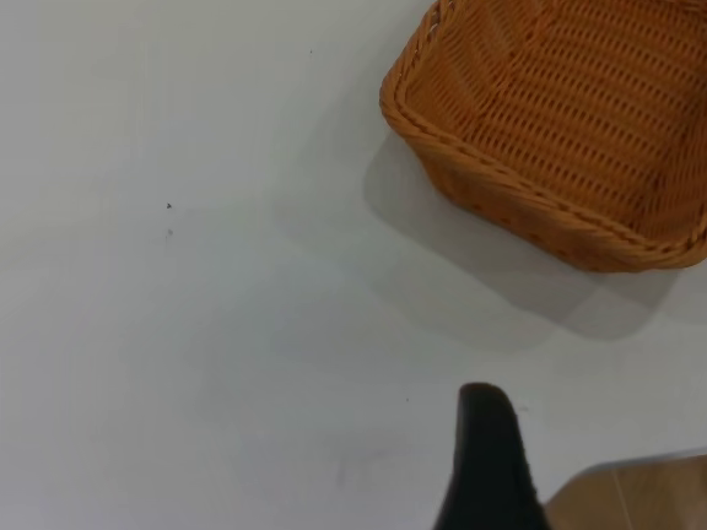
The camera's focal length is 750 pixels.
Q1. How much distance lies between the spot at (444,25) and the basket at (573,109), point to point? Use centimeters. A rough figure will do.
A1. Around 12 centimeters.

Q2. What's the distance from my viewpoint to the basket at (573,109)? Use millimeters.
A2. 508 millimeters.

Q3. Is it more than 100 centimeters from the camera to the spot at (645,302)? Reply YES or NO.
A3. NO

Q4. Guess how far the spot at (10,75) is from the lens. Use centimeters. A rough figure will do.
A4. 54 centimeters.

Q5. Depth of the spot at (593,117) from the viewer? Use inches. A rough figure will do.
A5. That's 20 inches.

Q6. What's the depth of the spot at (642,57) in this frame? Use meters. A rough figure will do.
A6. Depth: 0.52 meters.

